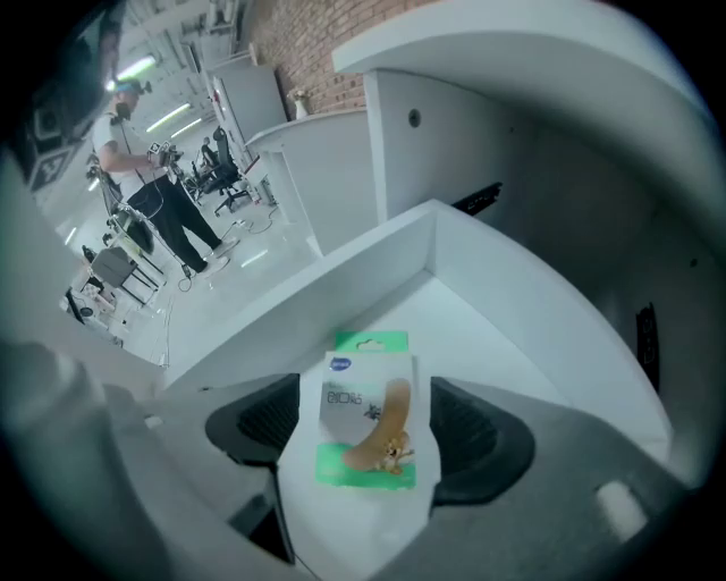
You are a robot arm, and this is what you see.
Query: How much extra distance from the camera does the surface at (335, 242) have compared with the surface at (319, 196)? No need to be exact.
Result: 19 cm
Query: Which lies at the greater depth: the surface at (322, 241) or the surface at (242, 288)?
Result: the surface at (242, 288)
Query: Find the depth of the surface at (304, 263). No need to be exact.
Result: 113 cm
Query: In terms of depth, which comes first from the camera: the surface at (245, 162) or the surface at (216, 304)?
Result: the surface at (216, 304)
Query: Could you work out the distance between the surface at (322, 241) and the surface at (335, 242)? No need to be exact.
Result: 7 cm
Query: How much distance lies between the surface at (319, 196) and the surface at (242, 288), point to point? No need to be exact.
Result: 85 cm
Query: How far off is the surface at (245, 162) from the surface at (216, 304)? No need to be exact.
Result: 141 cm
